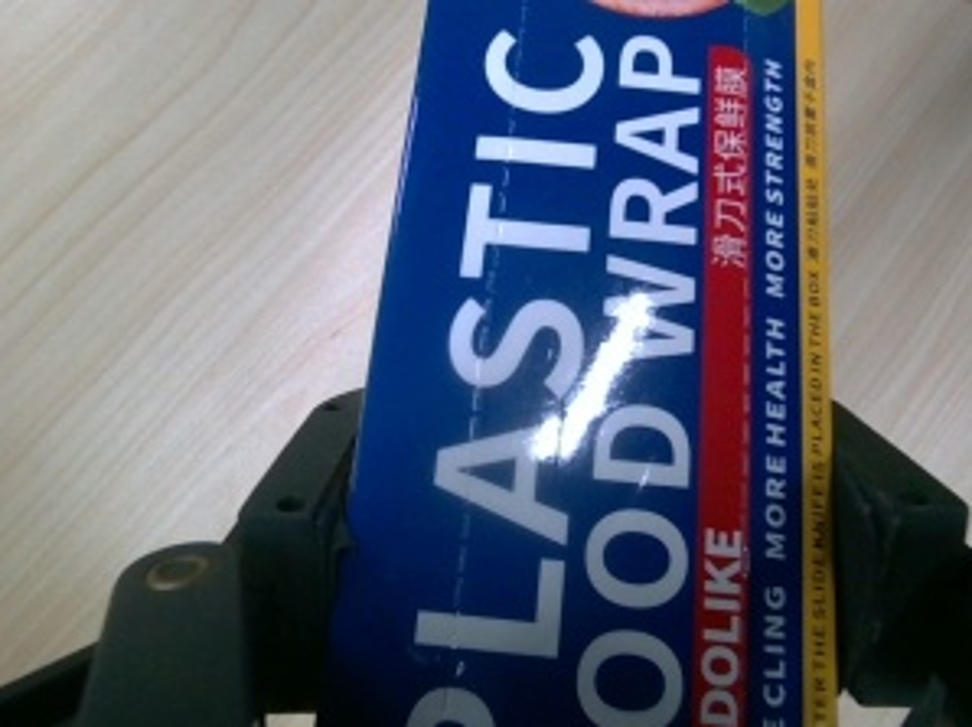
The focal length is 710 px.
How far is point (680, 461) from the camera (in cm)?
8.1
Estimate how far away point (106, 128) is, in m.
0.260
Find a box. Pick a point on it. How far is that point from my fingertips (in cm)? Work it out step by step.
Where the fingertips would meet: at (562, 438), depth ≈ 11.4 cm
Box: at (585, 611), depth ≈ 7.7 cm
Forward = object depth - fingertip depth = 7.7 - 11.4 = -3.7 cm
Right of the fingertips ≈ -0.1 cm
Down from the fingertips ≈ 1.6 cm
Total distance = √(forward² + right² + down²) = √((-3.7)² + (-0.1)² + 1.6²) = 4.0 cm
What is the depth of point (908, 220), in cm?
30.0
